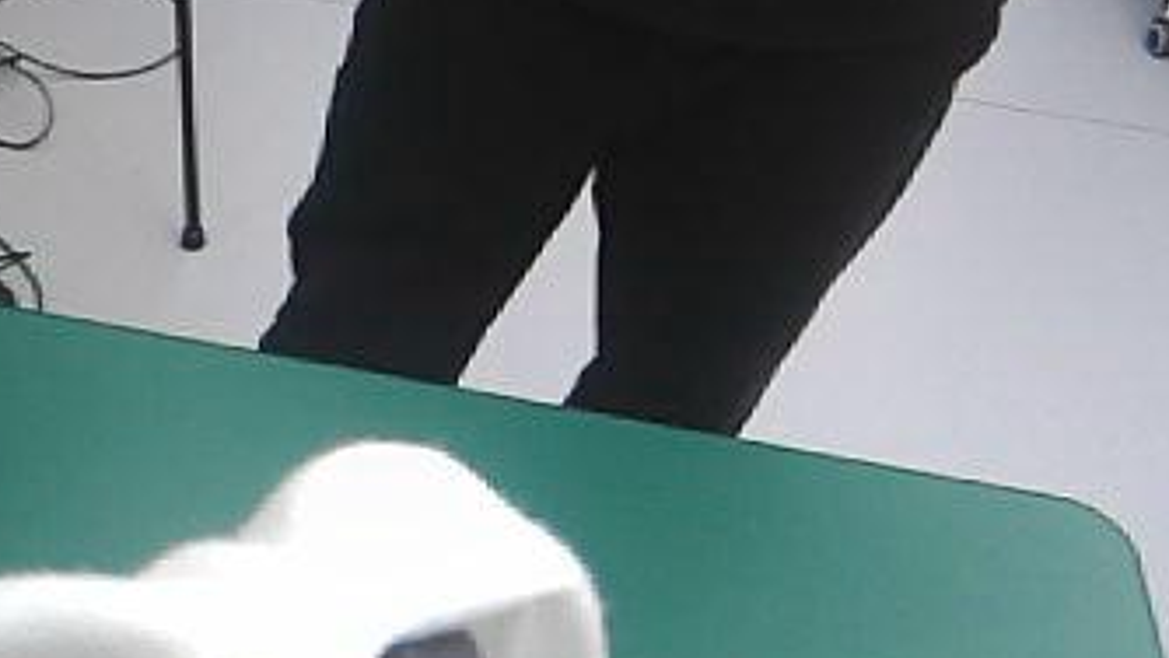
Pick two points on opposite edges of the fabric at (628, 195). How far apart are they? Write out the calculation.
Actual size ≈ 35.2 cm
Opposite edges: (326, 137), (858, 240)
Size in the image = √((858 − 326)² + (240 − 137)²) = 542 px
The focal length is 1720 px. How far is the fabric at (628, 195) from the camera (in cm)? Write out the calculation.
Depth = focal length × actual size ÷ size in the image = 1720 × 35.2 ÷ 542 = 111.7 cm
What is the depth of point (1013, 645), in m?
0.739
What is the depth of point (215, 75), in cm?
243.2
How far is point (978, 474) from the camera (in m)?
1.930
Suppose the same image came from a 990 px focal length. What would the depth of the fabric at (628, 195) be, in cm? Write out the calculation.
Depth = focal length × actual size ÷ size in the image = 990 × 35.2 ÷ 542 = 64.3 cm
